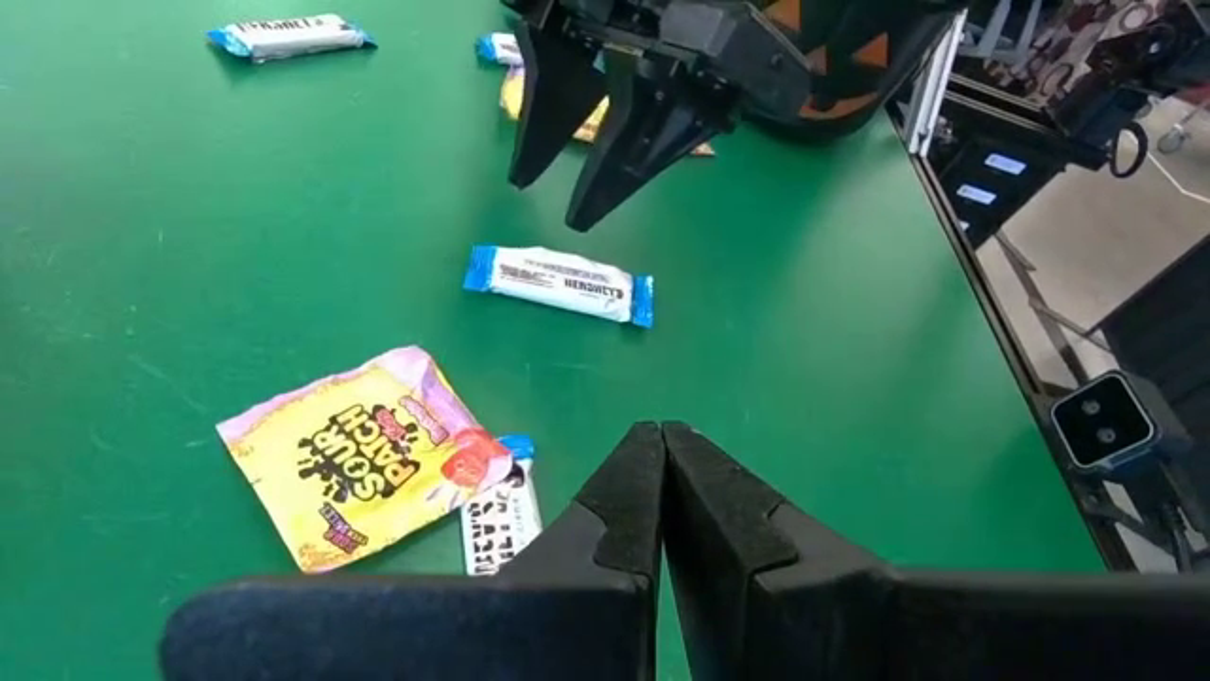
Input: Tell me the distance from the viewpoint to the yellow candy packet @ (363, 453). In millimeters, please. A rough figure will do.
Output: about 221 mm
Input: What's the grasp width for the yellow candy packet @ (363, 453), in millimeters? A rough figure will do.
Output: about 76 mm
